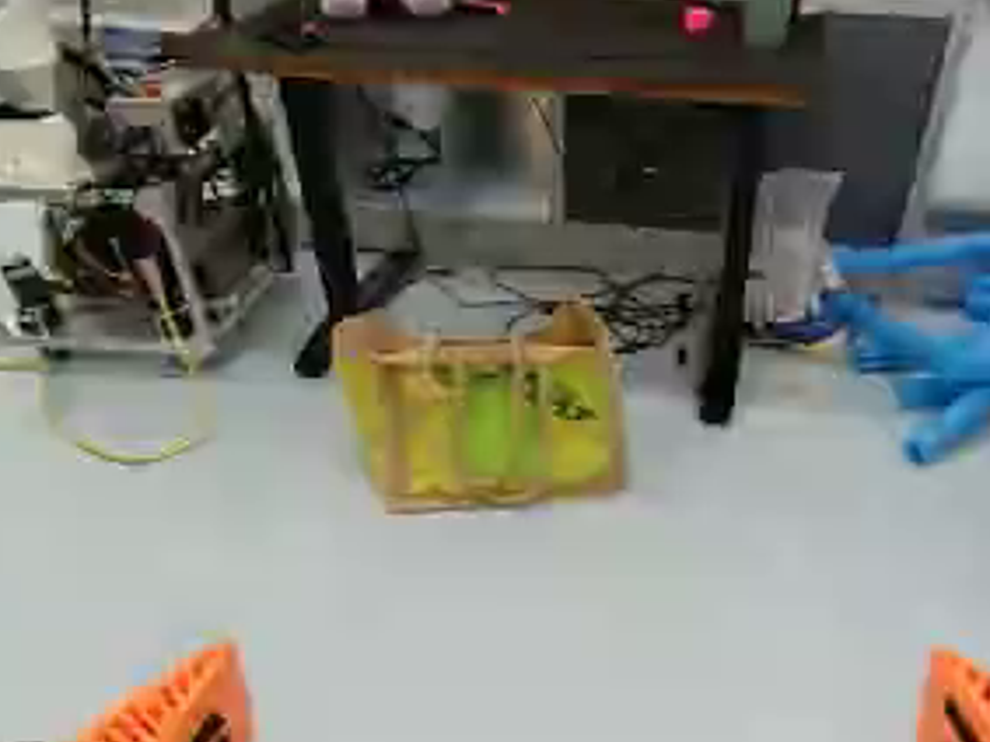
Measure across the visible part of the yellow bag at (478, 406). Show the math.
Real size ≈ 46.8 cm
Endpoints: (354, 413), (620, 400)
Apparent size = √((620 - 354)² + (413 - 400)²) = 266 px
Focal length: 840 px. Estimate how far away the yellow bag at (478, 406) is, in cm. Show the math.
Depth = focal length · real size / apparent size = 840 · 46.8 / 266 = 147.8 cm
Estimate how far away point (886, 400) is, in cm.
177.3
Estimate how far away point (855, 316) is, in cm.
187.3
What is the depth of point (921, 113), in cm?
185.8
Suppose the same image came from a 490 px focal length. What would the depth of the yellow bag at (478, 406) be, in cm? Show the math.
Depth = focal length · real size / apparent size = 490 · 46.8 / 266 = 86.2 cm
